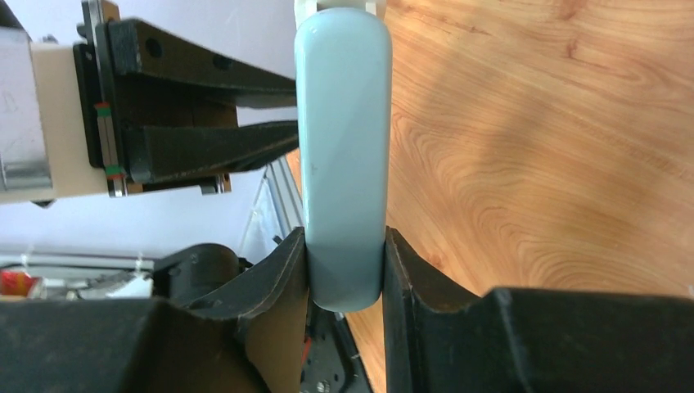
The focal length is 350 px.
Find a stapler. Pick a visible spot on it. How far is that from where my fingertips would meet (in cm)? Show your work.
Where the fingertips would meet: pixel (329, 237), depth ≈ 14.9 cm
Stapler: pixel (344, 147), depth ≈ 10.8 cm
Forward = object depth - fingertip depth = 10.8 - 14.9 = -4.1 cm
Right of the fingertips ≈ 0.6 cm
Down from the fingertips ≈ -3.2 cm
Total distance = √(forward² + right² + down²) = √((-4.1)² + 0.6² + (-3.2)²) = 5.2 cm
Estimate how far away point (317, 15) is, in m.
0.098
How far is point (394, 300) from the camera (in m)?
0.094
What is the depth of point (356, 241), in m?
0.119
